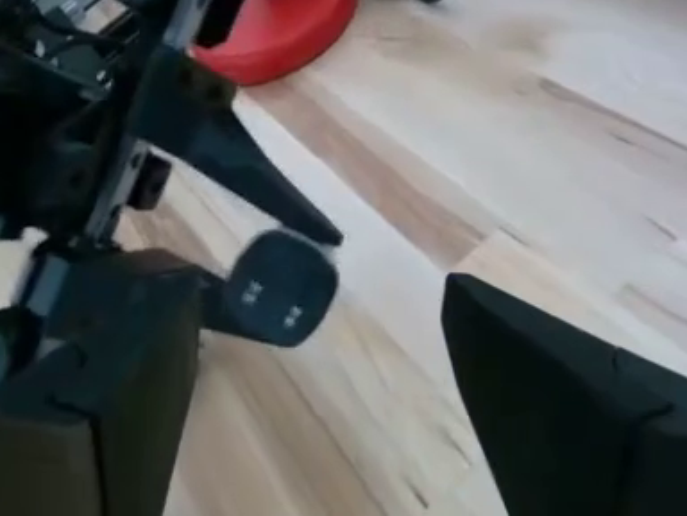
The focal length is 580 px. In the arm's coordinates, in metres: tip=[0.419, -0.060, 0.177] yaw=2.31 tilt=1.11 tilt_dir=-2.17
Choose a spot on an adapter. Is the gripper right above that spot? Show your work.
Adapter: pixel (278, 287)
Where the gripper would land: (489, 509)
Offset right in the image ~ -0.029 m
Offset up in the image ~ 0.033 m
Image right, in the arm's axes = (cos(yaw), sin(yaw)) = (cos(2.31), sin(2.31)) = (-0.674, 0.739)
Image up, in the arm's axes = (-sin(yaw), cos(yaw)) = (-0.739, -0.674)
Move = offset right * image right + offset up * image up = -0.029 * (-0.674, 0.739) + 0.033 * (-0.739, -0.674) = (-0.005, -0.044) m
Target = tip + move = (0.419, -0.060) + (-0.005, -0.044) = (0.414, -0.104) m
Distance to move = sqrt((-0.005)**2 + (-0.044)**2) = 0.044 m
Lined up (within 0.02 m)? 0.044 >= 0.02, so no
